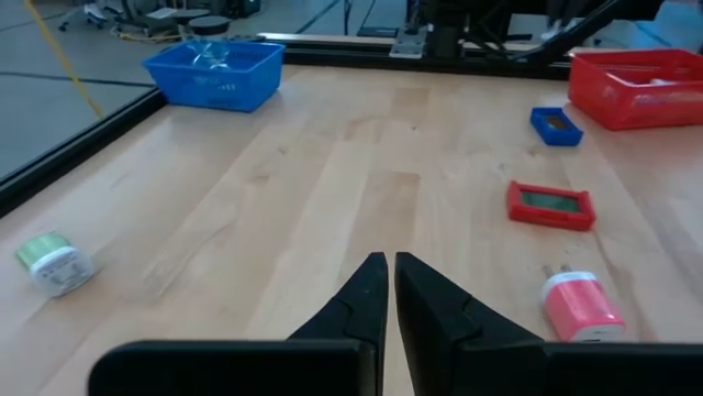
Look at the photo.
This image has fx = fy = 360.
How much left-right adjustment before the fingers are lined up with the red case seen at x=525, y=213? Approximately 12.7 cm right.
Along the gripper's pointing direction, how far is the fingertip plane from the red case seen at x=525, y=213? Approx. 16.9 cm.
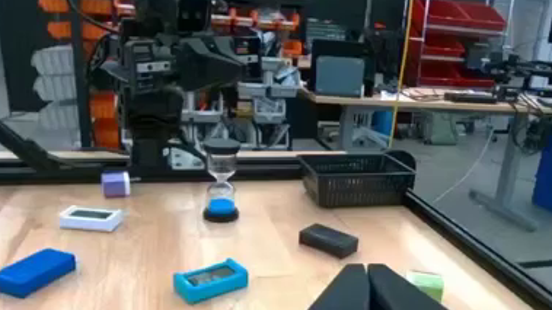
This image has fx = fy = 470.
How much left-right adjustment before the fingers are lined up with the small blue digital timer seen at x=201, y=284? Approximately 11.6 cm left.
Along the gripper's pointing direction, how far is the fingertip plane from the small blue digital timer seen at x=201, y=284? Approx. 27.8 cm.
